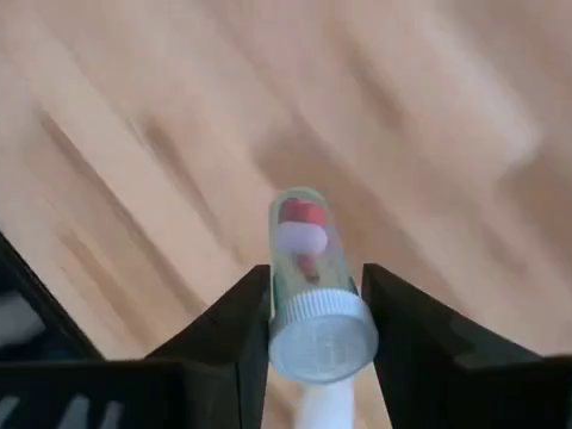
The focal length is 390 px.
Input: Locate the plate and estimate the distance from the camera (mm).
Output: Not in the image.
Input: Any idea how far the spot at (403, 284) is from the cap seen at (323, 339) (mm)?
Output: 23 millimetres.
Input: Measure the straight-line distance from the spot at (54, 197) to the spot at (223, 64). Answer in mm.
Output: 156 millimetres.
